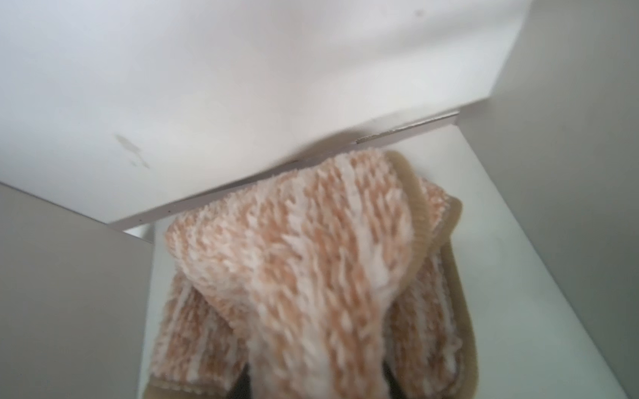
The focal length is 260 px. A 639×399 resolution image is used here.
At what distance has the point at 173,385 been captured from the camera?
95 millimetres

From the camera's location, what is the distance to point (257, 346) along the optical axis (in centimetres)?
6.1

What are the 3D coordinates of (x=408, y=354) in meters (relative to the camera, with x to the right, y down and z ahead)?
(0.034, 0.055, 0.101)

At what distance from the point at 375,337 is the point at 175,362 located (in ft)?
0.28

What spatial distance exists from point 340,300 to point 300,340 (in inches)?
0.46

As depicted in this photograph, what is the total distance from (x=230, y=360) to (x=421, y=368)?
0.241 feet

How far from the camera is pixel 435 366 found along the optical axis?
98mm

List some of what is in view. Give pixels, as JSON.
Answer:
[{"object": "tan striped cloth", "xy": [305, 256]}]

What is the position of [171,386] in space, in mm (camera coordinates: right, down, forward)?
(-54, 63, 94)

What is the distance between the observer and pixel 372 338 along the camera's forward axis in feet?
0.19

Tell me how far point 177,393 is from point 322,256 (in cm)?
8.0

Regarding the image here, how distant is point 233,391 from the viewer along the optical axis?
0.07 metres

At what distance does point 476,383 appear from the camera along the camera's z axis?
98mm

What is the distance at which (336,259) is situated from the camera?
2.44 inches

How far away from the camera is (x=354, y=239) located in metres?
0.06
